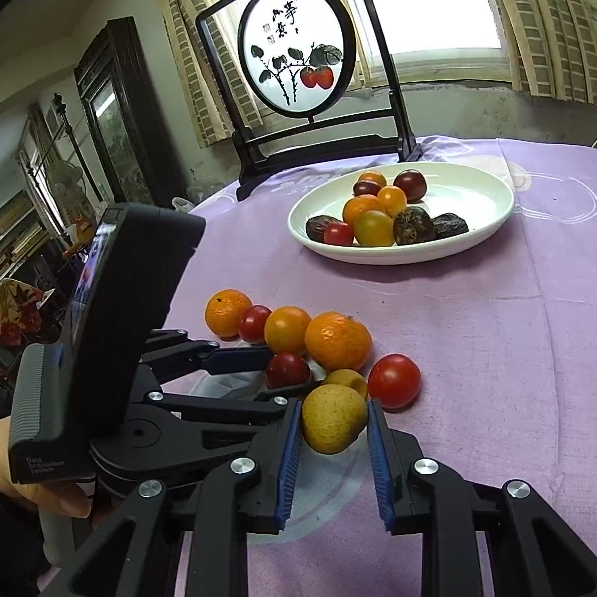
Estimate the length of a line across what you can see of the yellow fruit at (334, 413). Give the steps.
Actual size ~ 2.7 cm
Edges: (334, 384), (334, 454)
Apparent size = 454 - 384 = 70 px
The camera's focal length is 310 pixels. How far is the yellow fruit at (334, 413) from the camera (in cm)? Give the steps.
Depth = focal length * actual size / apparent size = 310 * 2.7 / 70 = 12.0 cm
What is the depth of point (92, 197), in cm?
153.3
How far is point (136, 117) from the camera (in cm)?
102.5
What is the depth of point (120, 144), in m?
1.159
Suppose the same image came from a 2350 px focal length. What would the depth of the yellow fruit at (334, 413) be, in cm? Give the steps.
Depth = focal length * actual size / apparent size = 2350 * 2.7 / 70 = 90.6 cm
